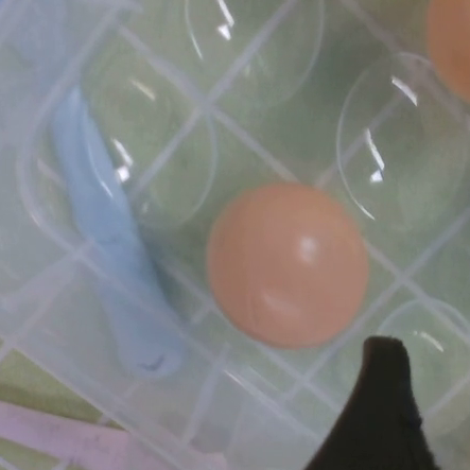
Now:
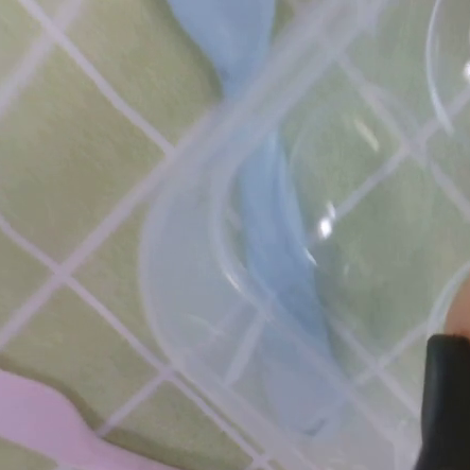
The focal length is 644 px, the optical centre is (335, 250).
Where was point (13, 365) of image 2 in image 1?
out of view
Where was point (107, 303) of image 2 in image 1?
out of view
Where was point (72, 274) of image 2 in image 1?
out of view
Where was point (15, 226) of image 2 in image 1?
out of view
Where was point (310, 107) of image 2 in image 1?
[104, 71]
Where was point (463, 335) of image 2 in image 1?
on the gripper
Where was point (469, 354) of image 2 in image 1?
on the gripper
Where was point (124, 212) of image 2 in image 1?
out of view
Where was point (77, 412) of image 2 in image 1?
out of view
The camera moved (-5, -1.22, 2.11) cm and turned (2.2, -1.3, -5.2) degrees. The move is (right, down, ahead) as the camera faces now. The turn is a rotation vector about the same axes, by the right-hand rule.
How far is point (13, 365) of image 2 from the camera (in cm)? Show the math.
Same point in image 1: out of view, so can't triangulate
Estimated depth ≈ 21.0 cm
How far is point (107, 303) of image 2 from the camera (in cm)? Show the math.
Same point in image 1: out of view, so can't triangulate
Estimated depth ≈ 20.2 cm
